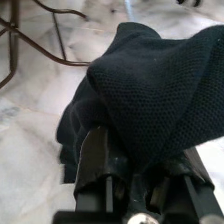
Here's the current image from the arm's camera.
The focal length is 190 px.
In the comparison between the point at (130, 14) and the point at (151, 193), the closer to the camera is the point at (151, 193).
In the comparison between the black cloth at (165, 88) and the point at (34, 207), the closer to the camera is the black cloth at (165, 88).
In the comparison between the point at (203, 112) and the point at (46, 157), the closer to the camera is the point at (203, 112).
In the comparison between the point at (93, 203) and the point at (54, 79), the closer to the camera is the point at (93, 203).
